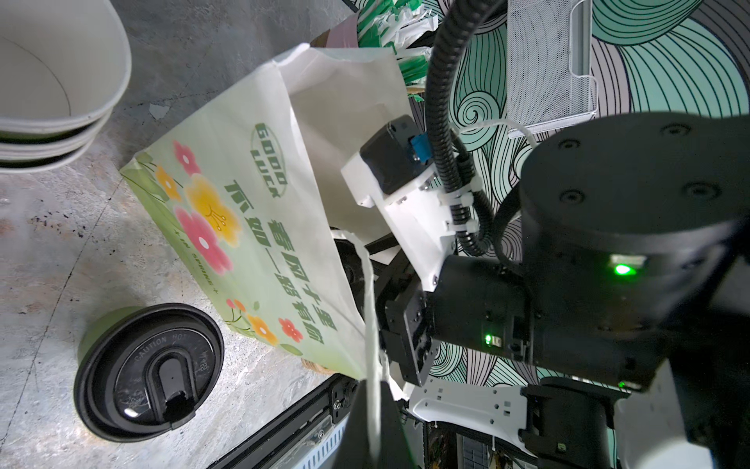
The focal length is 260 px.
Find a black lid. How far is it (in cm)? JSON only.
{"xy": [149, 370], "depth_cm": 18.1}
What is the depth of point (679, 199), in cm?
7.4
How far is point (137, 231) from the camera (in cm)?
27.2
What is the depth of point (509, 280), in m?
0.150
